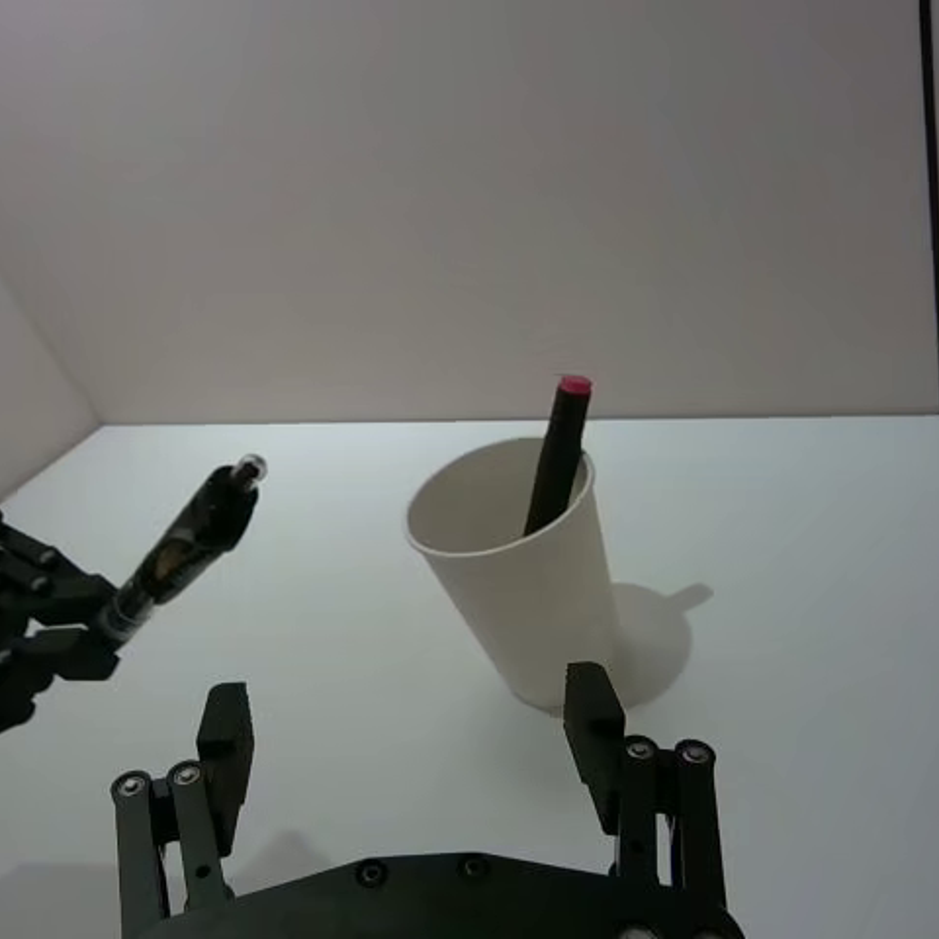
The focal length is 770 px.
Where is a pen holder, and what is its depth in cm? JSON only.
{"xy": [535, 595], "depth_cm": 34.7}
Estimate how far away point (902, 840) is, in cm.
28.4
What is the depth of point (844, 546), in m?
0.404
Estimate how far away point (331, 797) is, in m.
0.406
